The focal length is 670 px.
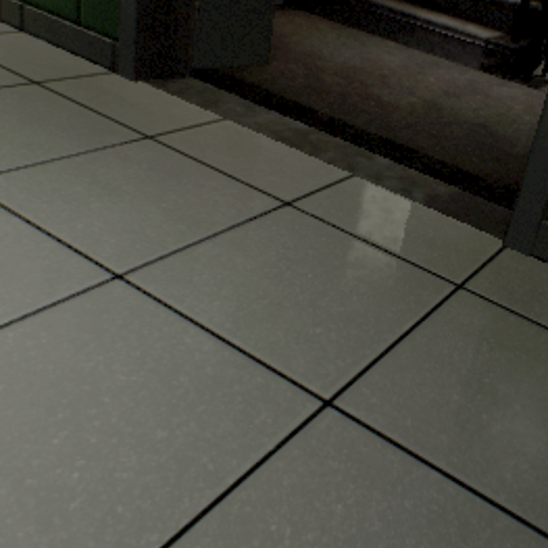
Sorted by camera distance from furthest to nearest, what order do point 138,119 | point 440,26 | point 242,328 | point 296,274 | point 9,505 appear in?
point 440,26, point 138,119, point 296,274, point 242,328, point 9,505

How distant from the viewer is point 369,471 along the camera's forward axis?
1.02 metres

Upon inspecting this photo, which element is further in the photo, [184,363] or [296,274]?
[296,274]

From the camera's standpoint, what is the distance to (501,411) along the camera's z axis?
3.73 feet

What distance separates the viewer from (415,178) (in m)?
1.95

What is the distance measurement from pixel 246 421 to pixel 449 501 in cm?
33

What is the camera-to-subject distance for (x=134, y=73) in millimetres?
2335

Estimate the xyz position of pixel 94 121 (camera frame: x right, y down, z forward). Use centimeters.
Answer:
(-49, -44, 201)

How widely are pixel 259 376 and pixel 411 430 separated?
269 millimetres

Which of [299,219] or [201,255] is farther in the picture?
[299,219]

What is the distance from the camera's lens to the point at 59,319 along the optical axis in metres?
1.26

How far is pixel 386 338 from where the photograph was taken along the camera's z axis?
1.28 metres

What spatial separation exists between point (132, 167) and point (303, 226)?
18.9 inches

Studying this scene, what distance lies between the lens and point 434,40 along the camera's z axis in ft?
11.0

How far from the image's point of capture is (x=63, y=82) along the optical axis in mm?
2259

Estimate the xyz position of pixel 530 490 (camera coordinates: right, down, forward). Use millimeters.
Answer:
(394, 329, 998)

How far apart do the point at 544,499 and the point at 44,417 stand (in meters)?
0.74

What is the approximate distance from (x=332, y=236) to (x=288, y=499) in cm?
75

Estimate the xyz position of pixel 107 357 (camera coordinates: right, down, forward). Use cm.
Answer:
(-25, 13, 119)

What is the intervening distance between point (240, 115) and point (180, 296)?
3.40 feet

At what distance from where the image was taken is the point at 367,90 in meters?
2.65

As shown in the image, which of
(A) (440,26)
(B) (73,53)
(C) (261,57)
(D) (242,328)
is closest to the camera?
(D) (242,328)

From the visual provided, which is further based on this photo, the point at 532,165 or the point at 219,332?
the point at 532,165
